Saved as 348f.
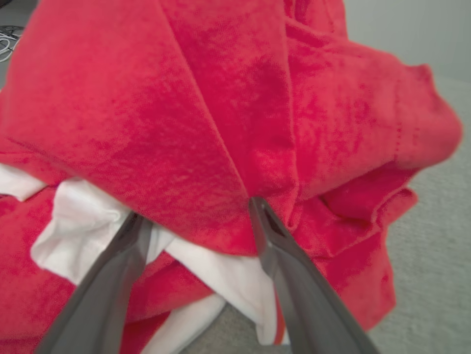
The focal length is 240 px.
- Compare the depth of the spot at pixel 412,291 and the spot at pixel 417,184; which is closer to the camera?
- The spot at pixel 412,291
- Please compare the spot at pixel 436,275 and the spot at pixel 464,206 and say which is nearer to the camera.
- The spot at pixel 436,275
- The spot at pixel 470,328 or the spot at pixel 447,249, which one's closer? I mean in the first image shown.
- The spot at pixel 470,328
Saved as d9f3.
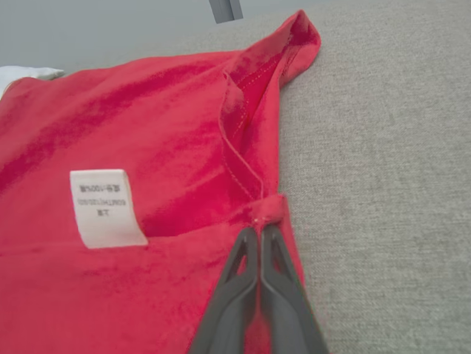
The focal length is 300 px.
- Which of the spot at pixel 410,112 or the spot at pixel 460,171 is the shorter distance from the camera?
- The spot at pixel 460,171
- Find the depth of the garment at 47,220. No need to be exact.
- 16cm
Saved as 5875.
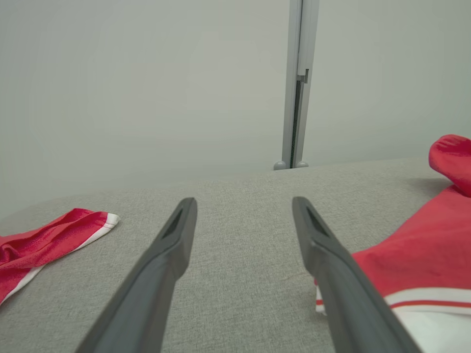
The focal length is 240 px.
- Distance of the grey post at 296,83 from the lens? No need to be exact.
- 67cm
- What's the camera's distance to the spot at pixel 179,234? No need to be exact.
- 8cm
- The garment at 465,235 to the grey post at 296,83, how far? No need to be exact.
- 58cm
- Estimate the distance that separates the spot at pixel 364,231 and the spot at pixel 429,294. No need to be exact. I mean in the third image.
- 10cm
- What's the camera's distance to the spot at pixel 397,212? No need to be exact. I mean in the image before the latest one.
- 12cm
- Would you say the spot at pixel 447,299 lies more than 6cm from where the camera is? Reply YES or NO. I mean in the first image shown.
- YES
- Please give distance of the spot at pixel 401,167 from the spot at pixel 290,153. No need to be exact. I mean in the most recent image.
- 37cm
